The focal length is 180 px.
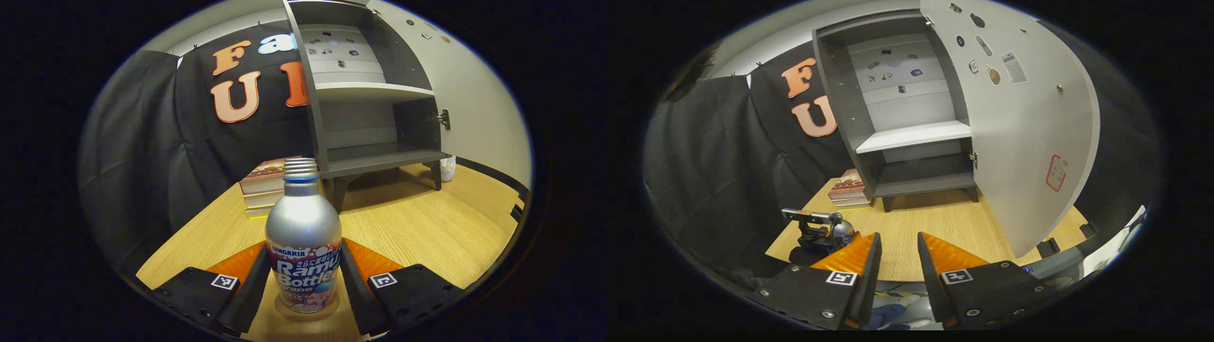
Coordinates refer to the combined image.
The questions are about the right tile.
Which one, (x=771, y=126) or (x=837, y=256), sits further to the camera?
(x=771, y=126)

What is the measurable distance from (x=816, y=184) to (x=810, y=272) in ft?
4.060

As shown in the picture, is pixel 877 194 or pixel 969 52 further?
pixel 877 194

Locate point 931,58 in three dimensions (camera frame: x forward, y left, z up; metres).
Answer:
(0.664, -0.111, 0.604)

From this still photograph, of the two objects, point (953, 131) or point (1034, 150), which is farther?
point (953, 131)

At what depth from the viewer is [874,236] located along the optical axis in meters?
0.134

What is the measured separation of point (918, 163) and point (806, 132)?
2.477 feet

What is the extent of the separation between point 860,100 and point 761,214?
121.5cm

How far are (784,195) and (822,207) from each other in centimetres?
61.9

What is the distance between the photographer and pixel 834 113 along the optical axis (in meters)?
0.448

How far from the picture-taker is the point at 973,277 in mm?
66

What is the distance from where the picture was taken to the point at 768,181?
0.988 metres

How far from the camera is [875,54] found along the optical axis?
0.627 m

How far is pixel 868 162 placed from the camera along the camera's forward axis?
2.191 ft

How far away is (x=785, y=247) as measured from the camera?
0.562 m

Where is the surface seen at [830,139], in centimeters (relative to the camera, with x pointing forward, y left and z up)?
(101.2, 51.3, 22.7)

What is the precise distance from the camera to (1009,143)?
0.276 m
